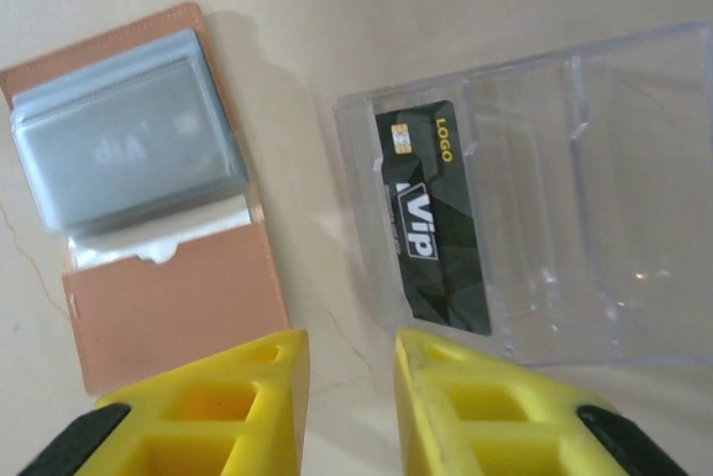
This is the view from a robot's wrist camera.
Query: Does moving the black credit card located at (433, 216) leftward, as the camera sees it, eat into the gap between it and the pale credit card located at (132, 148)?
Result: Yes
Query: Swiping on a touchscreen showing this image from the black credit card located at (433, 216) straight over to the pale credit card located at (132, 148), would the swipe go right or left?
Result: Left
